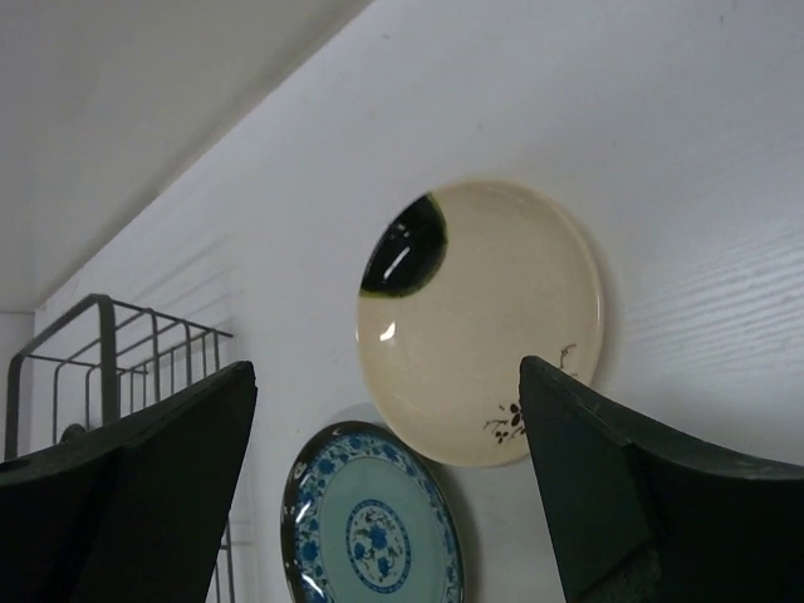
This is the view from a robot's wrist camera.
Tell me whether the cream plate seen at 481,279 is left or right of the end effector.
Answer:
right
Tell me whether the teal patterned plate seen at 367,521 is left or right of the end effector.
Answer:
left
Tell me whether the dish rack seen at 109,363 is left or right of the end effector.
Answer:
left
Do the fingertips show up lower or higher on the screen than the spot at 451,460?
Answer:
higher
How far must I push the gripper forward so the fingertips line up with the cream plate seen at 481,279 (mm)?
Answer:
108
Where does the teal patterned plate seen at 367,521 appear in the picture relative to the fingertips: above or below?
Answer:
below
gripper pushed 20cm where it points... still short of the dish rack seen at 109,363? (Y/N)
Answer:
N
